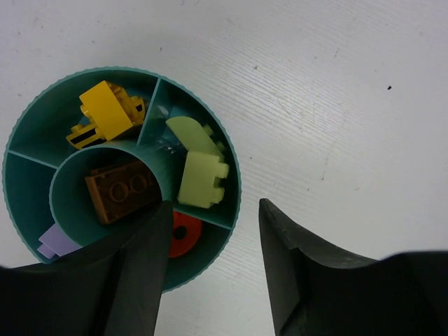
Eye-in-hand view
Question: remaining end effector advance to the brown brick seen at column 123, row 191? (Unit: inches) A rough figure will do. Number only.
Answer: 1

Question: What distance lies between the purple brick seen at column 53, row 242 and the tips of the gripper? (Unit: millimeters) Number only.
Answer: 101

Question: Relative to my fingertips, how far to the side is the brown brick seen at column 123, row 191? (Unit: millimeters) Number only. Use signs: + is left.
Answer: 62

